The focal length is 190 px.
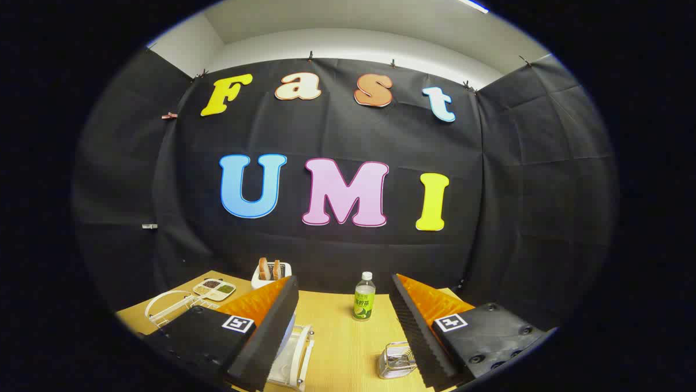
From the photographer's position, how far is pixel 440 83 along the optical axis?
0.859 m

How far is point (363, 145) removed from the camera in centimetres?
78.5

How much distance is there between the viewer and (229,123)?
71.1cm

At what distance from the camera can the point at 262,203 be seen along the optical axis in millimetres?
715

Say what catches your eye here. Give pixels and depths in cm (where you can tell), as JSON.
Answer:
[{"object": "pale plate", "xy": [289, 335]}, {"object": "white dish rack", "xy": [300, 355]}, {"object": "divided snack tray", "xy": [216, 288], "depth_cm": 51.6}, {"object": "green-labelled bottle", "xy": [364, 295], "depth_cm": 46.8}, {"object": "wooden table", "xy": [343, 343]}, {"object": "small shiny wire basket", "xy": [396, 361]}]

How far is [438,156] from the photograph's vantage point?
83.0cm

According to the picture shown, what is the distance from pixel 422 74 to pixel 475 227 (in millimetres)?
1070

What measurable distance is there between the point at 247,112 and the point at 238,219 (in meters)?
0.567

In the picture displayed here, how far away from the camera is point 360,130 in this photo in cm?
78.9

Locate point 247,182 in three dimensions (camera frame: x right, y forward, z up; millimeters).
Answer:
(-421, 712, 69)

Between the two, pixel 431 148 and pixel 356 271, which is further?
pixel 431 148

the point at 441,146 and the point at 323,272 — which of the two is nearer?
the point at 323,272

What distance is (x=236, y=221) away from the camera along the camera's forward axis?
0.702m

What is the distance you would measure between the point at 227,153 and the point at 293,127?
1.088 feet

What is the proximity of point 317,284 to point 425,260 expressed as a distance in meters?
0.512

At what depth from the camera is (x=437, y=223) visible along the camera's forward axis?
81.6 cm

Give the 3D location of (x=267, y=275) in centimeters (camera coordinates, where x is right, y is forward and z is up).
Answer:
(-24.7, 49.2, -27.7)

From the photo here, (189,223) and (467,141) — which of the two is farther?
(467,141)
